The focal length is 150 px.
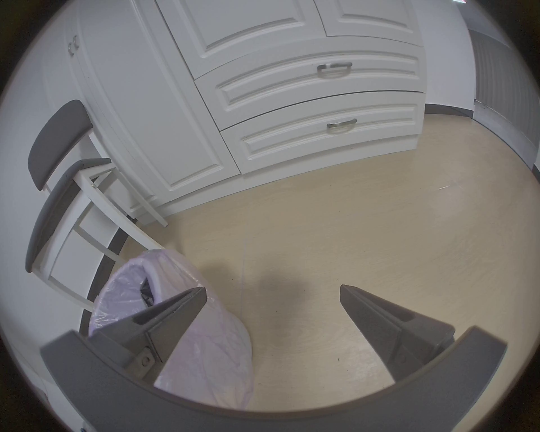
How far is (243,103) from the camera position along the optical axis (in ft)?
1.205

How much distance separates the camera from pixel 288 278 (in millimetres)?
326

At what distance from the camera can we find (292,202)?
488 millimetres

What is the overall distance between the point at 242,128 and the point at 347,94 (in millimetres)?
354

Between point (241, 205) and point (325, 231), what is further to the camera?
point (241, 205)

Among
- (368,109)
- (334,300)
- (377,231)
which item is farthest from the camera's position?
(368,109)

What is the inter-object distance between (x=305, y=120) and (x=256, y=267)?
0.466m

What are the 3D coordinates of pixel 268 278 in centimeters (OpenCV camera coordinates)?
(-0.2, 15.1, 34.2)

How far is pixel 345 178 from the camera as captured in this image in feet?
1.572

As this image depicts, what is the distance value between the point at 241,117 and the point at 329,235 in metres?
0.436

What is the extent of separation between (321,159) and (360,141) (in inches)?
6.58

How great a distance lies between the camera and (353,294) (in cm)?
7.5

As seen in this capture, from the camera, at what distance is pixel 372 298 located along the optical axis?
0.063m

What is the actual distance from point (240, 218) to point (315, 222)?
262 mm

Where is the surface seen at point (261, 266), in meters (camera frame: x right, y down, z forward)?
(-0.021, 0.130, 0.370)

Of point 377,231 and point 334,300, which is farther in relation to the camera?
point 377,231

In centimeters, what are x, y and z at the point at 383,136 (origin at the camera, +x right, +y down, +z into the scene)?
(43.5, -30.5, 42.4)

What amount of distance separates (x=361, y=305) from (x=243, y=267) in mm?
353

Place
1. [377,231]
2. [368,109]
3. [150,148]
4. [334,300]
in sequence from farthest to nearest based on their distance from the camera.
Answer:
[150,148], [368,109], [377,231], [334,300]

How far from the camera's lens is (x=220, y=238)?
48.3 centimetres

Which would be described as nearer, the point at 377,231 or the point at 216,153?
the point at 377,231

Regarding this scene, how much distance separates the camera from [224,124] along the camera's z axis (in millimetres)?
412

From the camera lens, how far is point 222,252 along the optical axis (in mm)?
440
